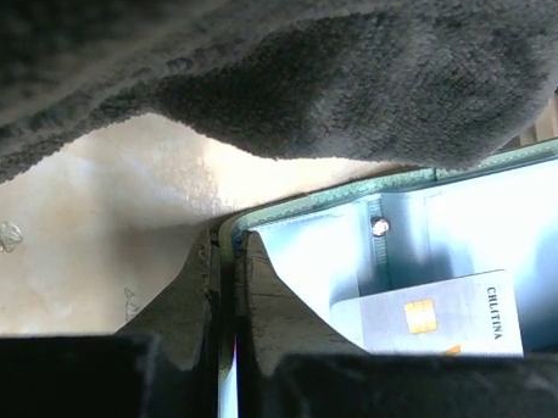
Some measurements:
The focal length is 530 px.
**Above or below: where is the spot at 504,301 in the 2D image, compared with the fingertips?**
In the 2D image, the spot at 504,301 is below the fingertips.

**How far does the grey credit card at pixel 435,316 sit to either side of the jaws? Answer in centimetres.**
About 6.0 centimetres to the right.

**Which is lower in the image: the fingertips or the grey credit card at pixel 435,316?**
The grey credit card at pixel 435,316 is lower in the image.

